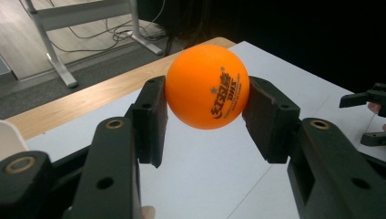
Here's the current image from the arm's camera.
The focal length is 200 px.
* **closer to camera (the surface at <163, 27> vs the surface at <66, 66>):** the surface at <66, 66>
* **nearer the camera, the surface at <24, 21> or the surface at <49, 16>:** the surface at <49, 16>
* **estimated depth of the surface at <181, 164>:** 0.31 meters
* **the surface at <132, 19> ↔ the surface at <181, 164> distance:** 1.92 meters
